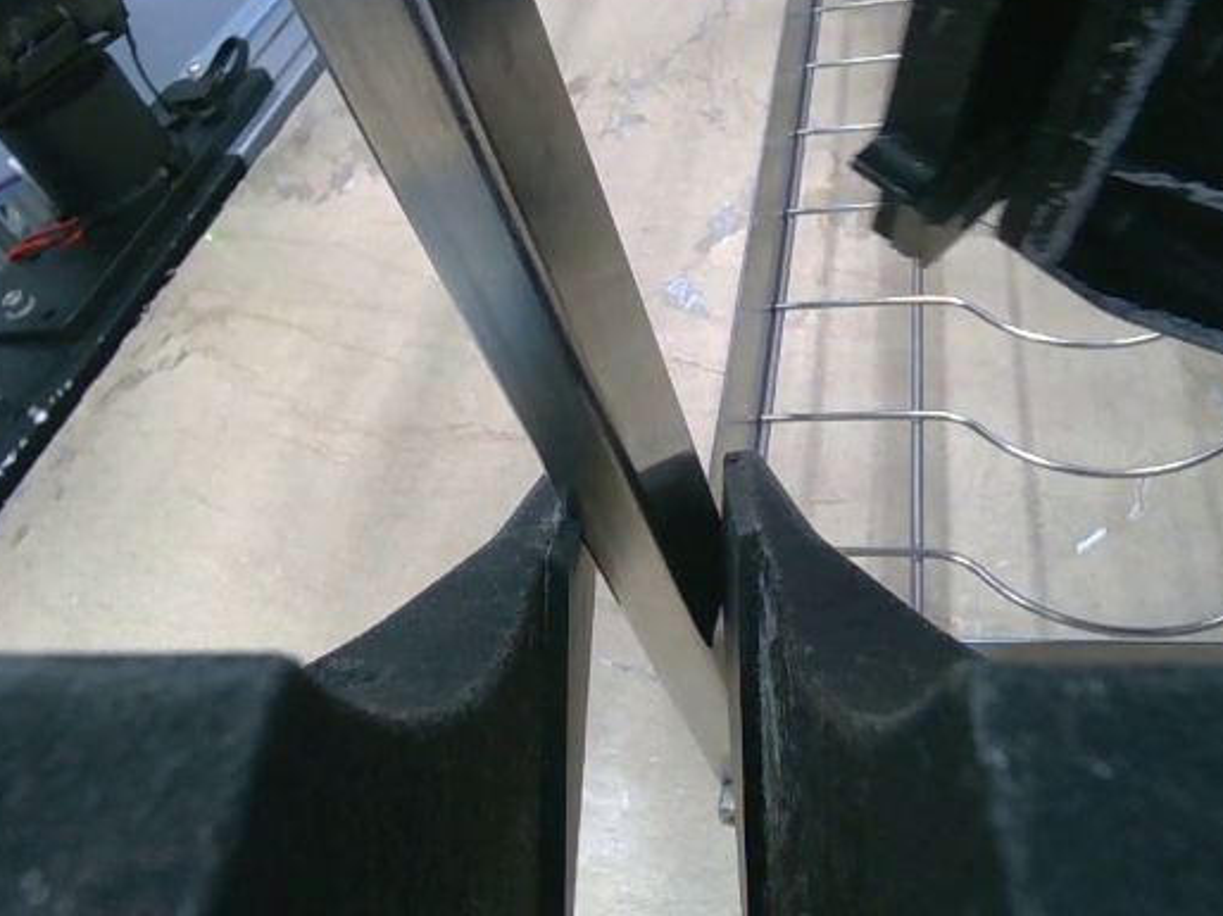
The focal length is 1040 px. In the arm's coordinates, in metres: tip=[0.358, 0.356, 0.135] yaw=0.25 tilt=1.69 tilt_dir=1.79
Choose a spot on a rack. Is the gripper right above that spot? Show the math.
Rack: at (876, 410)
Spot straight below the gripper: (811, 805)
Offset right in the picture ≈ 0.031 m
Offset up in the picture ≈ 0.112 m
Picture right, in the arm's axes = (cos(yaw), sin(yaw)) = (cos(0.25), sin(0.25)) = (0.969, 0.247)
Picture up, in the arm's axes = (-sin(yaw), cos(yaw)) = (-0.247, 0.969)
Move = offset right × picture right + offset up × picture up = 0.031 × (0.969, 0.247) + 0.112 × (-0.247, 0.969) = (0.002, 0.116) m
Target = tip + move = (0.358, 0.356) + (0.002, 0.116) = (0.360, 0.472) m
Distance to move = √(0.002² + 0.116²) = 0.116 m
Lined up (within 0.02 m)? 0.116 ≥ 0.02, so no
